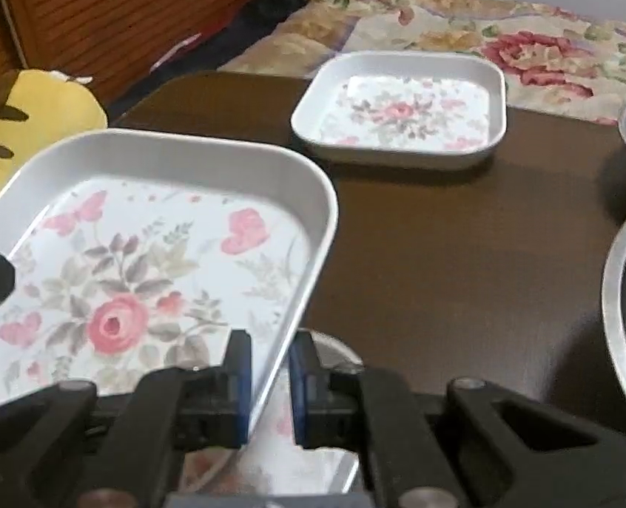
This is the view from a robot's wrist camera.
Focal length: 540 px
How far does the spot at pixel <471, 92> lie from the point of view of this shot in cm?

Looks like 39.5 cm.

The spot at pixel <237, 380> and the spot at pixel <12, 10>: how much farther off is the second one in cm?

It's 59.0 cm farther away.

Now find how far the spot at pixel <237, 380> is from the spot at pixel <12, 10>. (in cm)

Straight line: 84.1 cm.

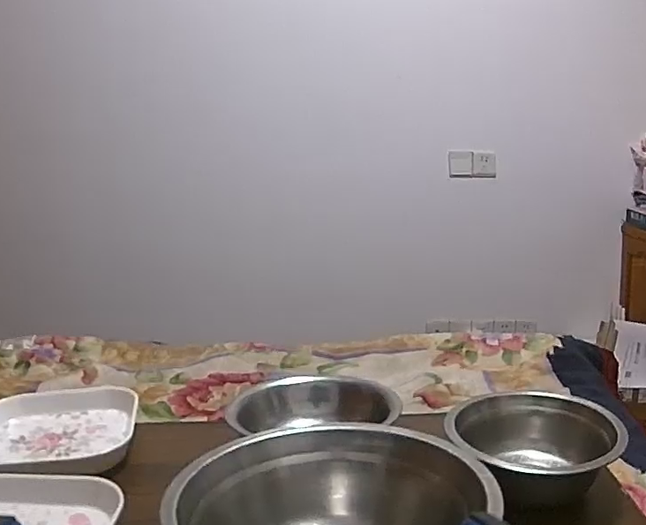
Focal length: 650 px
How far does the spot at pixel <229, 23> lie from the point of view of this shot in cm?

Looks like 208.0 cm.

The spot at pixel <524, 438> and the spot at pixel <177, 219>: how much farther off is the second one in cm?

It's 173.9 cm farther away.

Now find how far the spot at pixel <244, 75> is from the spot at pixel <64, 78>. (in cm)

Straight line: 63.0 cm.

